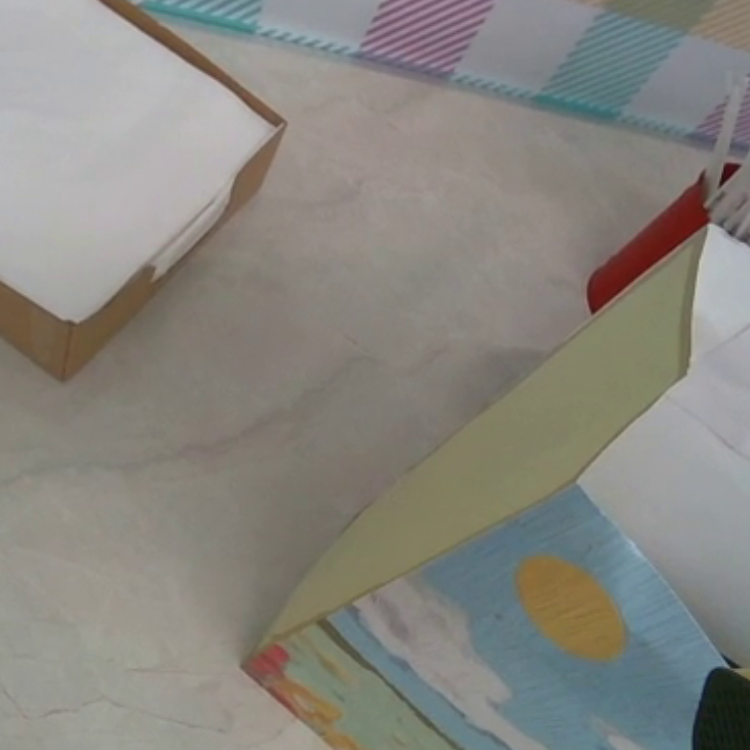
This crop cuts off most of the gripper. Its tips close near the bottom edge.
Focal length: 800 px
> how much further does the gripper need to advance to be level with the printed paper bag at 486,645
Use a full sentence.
Counting only the direction the gripper points, the printed paper bag at 486,645 is ahead of the jaw tips by 10.7 cm.
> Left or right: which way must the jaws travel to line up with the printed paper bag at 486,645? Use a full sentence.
In the photo, the printed paper bag at 486,645 is found to the right of the gripper.
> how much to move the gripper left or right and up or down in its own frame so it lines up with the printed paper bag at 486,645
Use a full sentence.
The sideways and vertical offset from the gripper's axis to the printed paper bag at 486,645 is 5.3 cm to the right and 8.6 cm down.
